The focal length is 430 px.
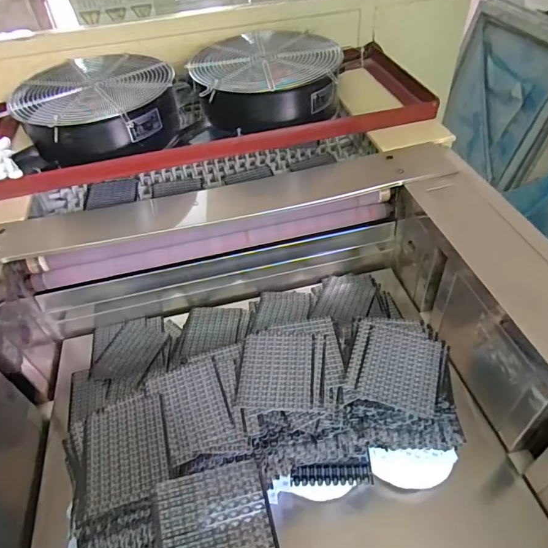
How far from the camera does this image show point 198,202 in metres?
1.045

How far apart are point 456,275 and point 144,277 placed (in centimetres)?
55.8

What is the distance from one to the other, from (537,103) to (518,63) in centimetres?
20.7

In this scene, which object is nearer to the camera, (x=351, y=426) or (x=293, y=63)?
(x=351, y=426)

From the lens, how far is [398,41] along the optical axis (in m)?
1.100

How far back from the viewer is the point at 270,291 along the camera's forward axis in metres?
0.879

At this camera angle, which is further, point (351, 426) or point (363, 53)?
point (363, 53)

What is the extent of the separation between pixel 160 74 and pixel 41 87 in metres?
0.231

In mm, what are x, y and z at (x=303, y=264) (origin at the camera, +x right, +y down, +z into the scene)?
(64, -20, 924)

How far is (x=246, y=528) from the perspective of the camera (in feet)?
1.283

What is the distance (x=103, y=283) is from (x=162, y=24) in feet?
2.043

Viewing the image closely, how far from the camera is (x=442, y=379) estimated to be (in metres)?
0.560

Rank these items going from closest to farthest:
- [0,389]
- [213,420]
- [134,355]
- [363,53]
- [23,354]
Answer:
1. [213,420]
2. [0,389]
3. [23,354]
4. [134,355]
5. [363,53]

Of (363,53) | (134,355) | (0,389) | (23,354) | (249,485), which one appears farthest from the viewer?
(363,53)

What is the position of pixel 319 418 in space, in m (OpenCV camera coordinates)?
(0.059, 0.185, 0.542)

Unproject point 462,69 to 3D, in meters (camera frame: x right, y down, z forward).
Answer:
(0.938, -1.016, 2.111)

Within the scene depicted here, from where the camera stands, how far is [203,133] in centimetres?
93.7

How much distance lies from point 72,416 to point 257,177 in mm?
563

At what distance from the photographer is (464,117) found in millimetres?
2116

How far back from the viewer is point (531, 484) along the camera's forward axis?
23.22 inches

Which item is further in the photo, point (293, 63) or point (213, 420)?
point (293, 63)

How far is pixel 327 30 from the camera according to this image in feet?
3.525

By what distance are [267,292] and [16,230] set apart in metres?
0.490
